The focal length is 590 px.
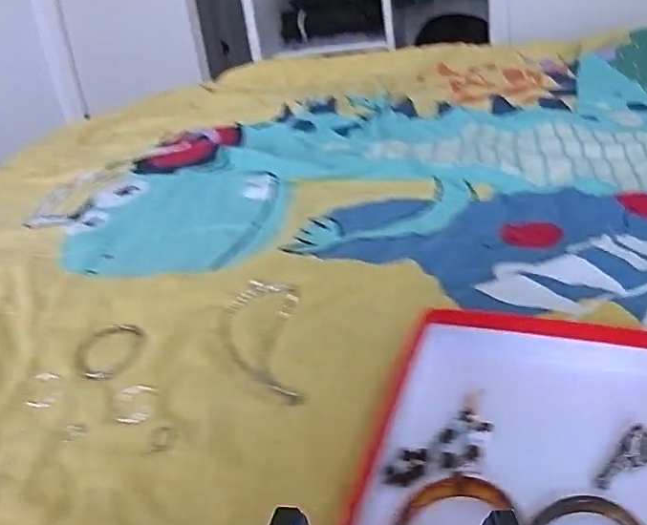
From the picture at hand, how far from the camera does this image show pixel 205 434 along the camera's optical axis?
422 mm

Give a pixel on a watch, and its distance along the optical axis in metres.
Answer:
(630, 455), 0.321 metres

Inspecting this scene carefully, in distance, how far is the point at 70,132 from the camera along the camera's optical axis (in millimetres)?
1325

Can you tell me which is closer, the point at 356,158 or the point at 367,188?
the point at 367,188

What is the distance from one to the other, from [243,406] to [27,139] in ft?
7.449

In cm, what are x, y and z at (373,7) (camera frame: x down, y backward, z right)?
(-76.6, -164.0, 12.5)

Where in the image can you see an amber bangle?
(448, 510)

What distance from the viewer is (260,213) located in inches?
27.80

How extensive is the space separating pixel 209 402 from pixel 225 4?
1.880 m

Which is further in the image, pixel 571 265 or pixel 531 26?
pixel 531 26

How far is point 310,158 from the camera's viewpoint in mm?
813

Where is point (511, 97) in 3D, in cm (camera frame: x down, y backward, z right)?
(-28.1, -91.6, 29.8)

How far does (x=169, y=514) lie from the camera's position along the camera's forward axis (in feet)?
1.192

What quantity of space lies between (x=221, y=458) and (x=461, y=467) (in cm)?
16.8

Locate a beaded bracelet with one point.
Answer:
(445, 446)

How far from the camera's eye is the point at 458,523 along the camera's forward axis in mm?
319

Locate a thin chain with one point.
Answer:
(267, 341)

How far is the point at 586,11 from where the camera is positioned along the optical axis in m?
1.392

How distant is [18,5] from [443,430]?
2.571 meters

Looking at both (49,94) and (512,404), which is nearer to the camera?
(512,404)

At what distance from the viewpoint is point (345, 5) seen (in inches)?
65.75
